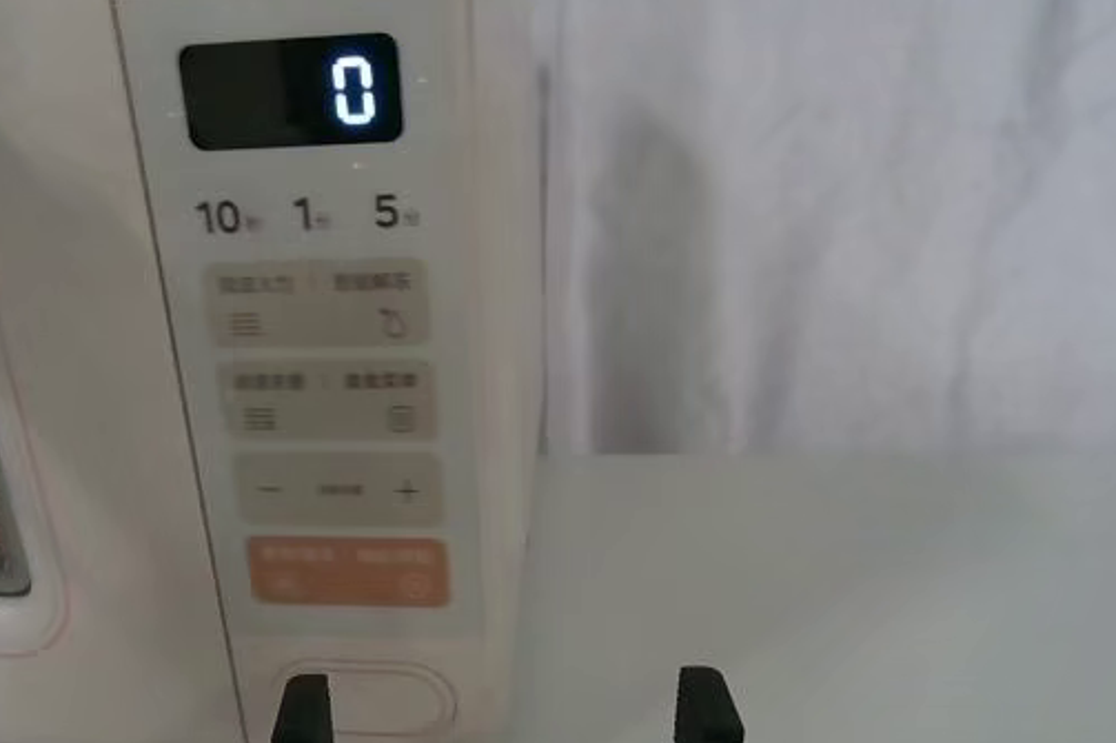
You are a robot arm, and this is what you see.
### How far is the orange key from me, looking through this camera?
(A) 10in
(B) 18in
A

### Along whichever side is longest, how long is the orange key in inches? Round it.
2in

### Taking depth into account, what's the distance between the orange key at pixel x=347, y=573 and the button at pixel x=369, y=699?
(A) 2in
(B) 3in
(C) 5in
A

